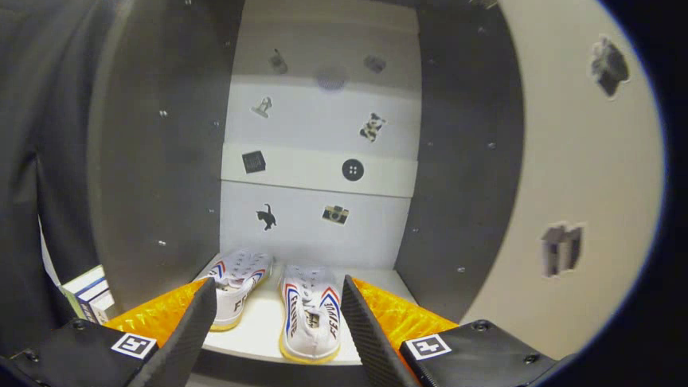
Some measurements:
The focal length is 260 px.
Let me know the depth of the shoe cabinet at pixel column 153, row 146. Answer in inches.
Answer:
About 7.6 inches.
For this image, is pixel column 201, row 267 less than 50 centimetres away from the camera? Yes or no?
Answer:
Yes.
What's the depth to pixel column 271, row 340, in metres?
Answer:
About 0.234 metres.
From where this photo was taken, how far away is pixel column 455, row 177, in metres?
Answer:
About 0.322 metres.
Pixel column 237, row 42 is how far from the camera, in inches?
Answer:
About 14.4 inches.
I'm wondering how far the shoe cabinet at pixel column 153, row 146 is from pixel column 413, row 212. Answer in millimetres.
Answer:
About 399 millimetres.
